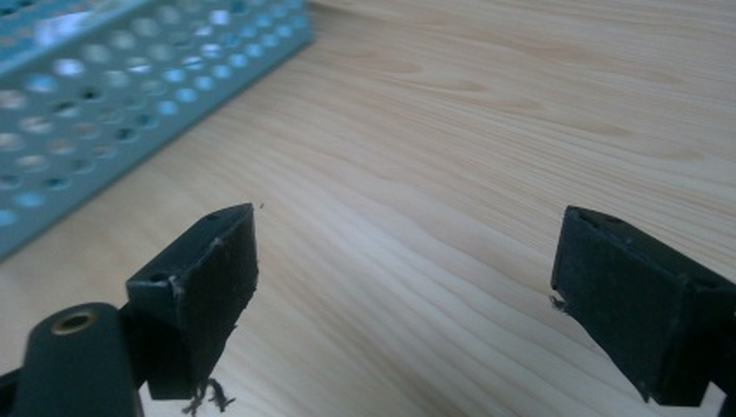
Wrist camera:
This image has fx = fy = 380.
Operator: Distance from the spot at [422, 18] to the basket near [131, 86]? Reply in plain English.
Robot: The Euclidean distance from the basket near [131, 86] to the spot at [422, 18] measures 225 millimeters.
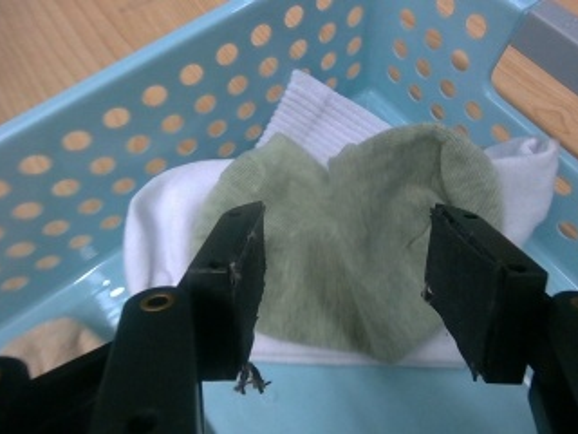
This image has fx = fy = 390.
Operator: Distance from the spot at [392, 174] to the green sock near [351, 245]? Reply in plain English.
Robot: The Euclidean distance from the green sock near [351, 245] to the spot at [392, 174] measures 30 millimeters.
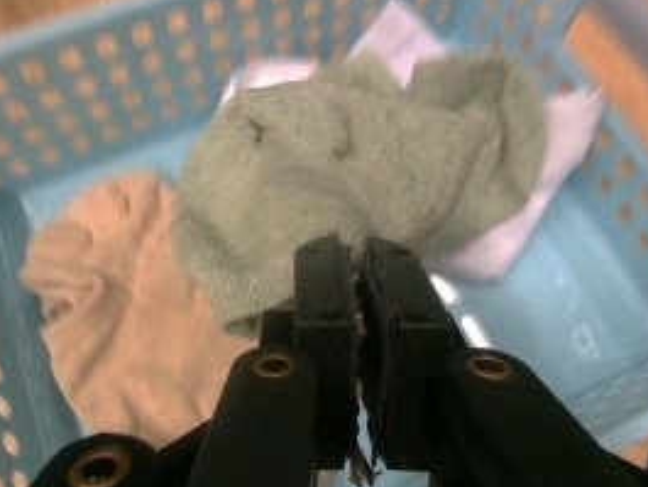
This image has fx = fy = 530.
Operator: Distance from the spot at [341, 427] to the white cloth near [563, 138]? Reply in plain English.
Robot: The Euclidean distance from the white cloth near [563, 138] to the spot at [341, 427] measures 186 millimeters.
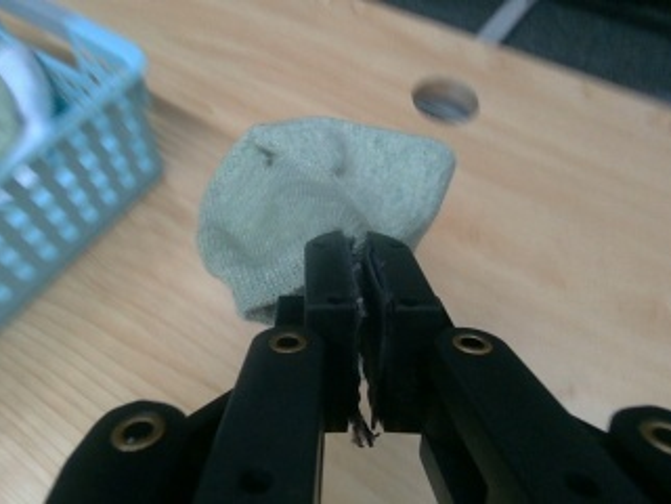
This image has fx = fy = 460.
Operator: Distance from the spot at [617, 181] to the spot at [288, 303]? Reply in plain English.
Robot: The Euclidean distance from the spot at [288, 303] to the spot at [617, 181] measures 304 millimeters.
